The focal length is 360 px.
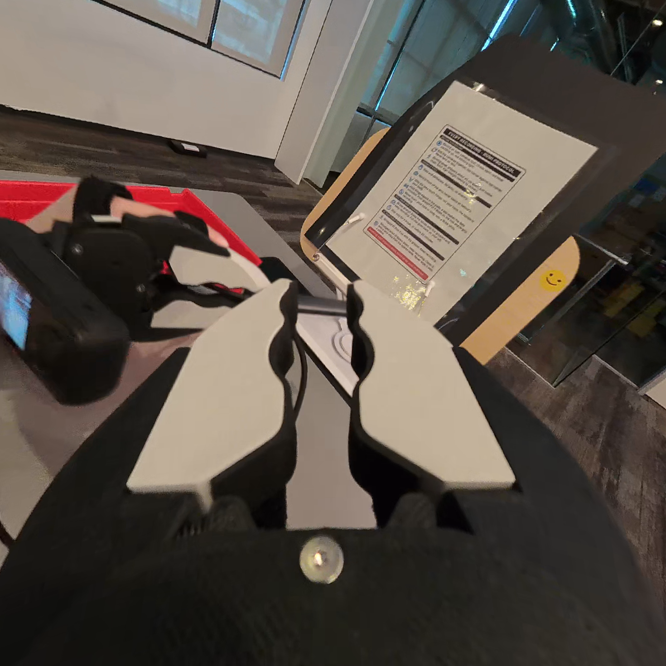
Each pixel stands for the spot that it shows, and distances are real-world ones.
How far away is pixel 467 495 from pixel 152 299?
249mm

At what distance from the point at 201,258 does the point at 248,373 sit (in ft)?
0.606

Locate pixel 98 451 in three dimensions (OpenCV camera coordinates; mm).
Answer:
(-44, 22, 70)

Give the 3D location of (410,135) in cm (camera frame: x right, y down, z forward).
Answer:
(10.8, -28.1, 49.4)

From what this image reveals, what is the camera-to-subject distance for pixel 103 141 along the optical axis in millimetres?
2394

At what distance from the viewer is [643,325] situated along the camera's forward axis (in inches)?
168.88

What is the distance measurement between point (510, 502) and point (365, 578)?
0.094ft

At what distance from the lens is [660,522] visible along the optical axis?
1.985 metres

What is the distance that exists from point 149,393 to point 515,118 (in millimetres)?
515

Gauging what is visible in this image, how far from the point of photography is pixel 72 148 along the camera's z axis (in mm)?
2133

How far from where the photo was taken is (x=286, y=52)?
9.701ft

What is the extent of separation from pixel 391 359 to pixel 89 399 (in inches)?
5.83

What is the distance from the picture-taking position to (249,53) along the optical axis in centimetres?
277.9

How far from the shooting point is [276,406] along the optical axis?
0.261 ft

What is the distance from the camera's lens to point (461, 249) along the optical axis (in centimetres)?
45.7

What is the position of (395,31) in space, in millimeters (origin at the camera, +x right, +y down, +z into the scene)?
(640, -3127, 3522)

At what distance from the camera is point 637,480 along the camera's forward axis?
2189mm

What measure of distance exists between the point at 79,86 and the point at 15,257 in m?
2.998
